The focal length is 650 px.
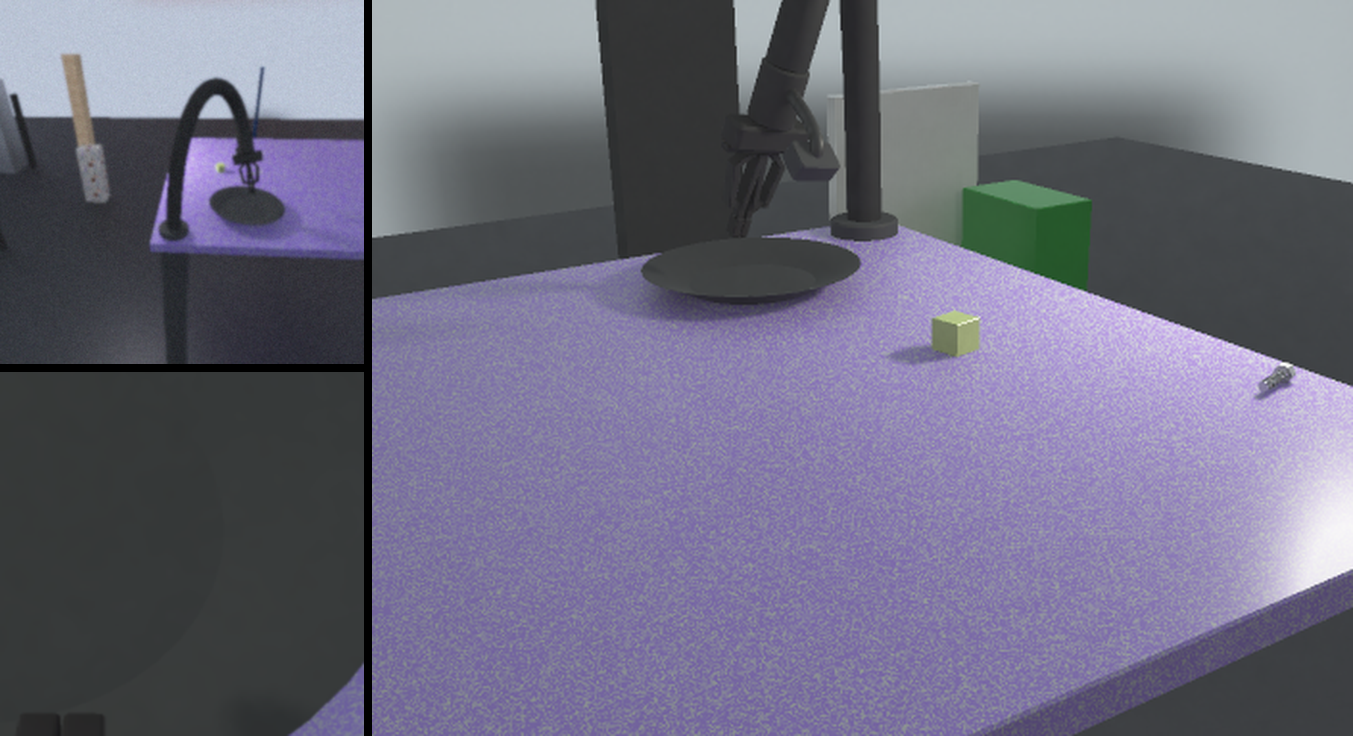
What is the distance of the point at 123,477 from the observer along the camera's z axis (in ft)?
0.577

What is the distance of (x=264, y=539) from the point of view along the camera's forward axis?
0.648 feet

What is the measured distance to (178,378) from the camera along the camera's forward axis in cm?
16.0

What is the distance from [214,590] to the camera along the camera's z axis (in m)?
0.211

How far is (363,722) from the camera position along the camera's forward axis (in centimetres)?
29.1
